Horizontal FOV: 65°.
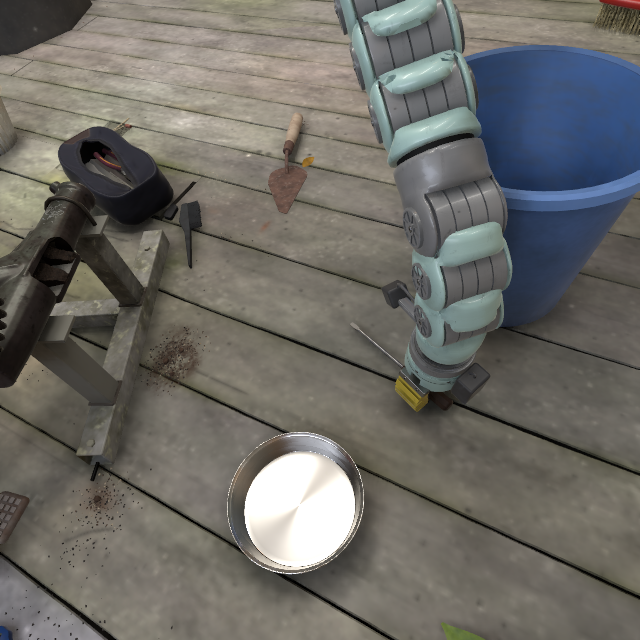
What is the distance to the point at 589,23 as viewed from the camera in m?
1.11

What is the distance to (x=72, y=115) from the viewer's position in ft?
3.88

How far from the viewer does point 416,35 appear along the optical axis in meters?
0.38

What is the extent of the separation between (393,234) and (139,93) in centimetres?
79.2

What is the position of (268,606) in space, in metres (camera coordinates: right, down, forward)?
(-0.053, 0.297, 0.517)

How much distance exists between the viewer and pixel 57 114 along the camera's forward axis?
119.4 cm

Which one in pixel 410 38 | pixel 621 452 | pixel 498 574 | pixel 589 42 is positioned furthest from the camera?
pixel 589 42

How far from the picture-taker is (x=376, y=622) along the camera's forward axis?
49.6 cm

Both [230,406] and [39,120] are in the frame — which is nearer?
[230,406]

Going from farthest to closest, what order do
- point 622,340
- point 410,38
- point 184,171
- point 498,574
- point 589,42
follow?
point 589,42 > point 184,171 > point 622,340 > point 498,574 > point 410,38

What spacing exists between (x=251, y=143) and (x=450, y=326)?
72.9cm

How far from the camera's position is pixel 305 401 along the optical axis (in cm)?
65.1

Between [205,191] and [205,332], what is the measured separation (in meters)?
0.33

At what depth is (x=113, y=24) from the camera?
1.47 m

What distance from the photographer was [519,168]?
688 mm

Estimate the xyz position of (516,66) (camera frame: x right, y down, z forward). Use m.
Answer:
(0.237, -0.305, 0.600)

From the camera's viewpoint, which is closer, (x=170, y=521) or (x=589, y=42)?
(x=170, y=521)

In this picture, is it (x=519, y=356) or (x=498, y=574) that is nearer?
(x=498, y=574)

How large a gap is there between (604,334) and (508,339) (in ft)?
0.40

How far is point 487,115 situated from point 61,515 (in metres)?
0.73

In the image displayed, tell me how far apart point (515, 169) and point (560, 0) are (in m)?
0.81

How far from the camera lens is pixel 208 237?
86.4 centimetres

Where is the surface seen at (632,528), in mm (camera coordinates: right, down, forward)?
(323, 215, 514)
